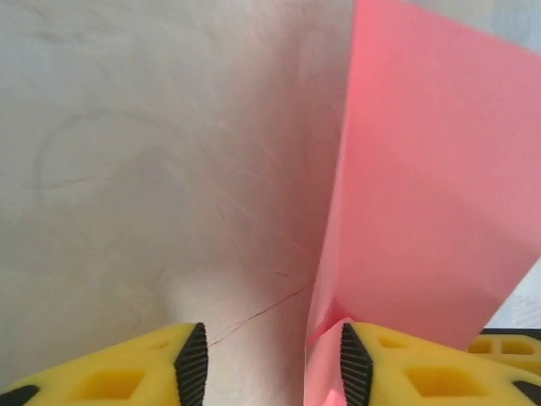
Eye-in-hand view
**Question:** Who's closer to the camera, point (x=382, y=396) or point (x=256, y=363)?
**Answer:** I'd say point (x=382, y=396).

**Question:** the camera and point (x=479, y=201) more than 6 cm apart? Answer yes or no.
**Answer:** yes

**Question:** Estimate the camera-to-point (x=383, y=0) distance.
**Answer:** Approximately 13.1 cm.

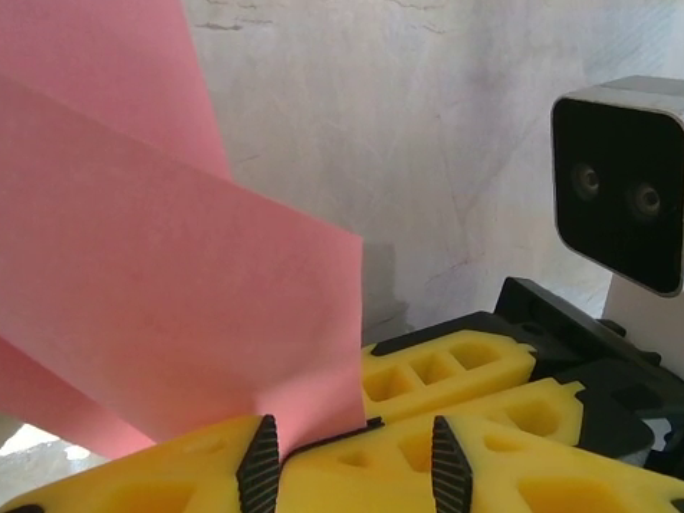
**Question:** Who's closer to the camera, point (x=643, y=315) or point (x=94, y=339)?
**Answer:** I'd say point (x=94, y=339).

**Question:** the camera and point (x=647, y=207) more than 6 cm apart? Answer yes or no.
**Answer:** yes

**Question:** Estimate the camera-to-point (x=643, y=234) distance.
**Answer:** Approximately 12.1 cm.

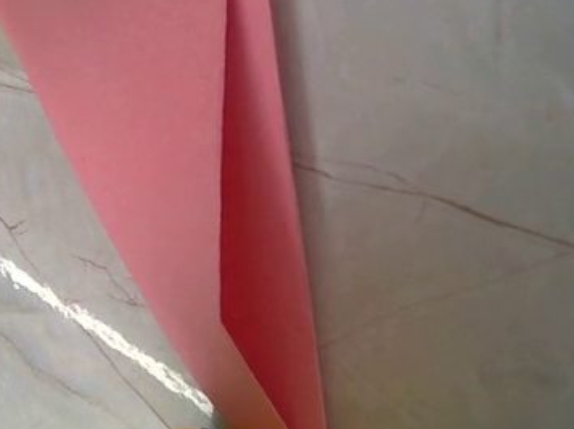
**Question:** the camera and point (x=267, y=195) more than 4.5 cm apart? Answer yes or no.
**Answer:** yes

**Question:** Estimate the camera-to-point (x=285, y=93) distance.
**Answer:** Approximately 7.1 cm.

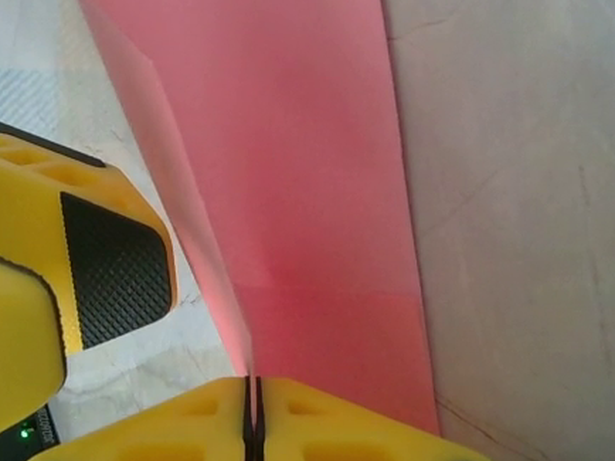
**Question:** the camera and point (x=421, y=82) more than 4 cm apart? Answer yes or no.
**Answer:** yes

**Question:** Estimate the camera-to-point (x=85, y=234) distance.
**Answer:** Approximately 9.3 cm.

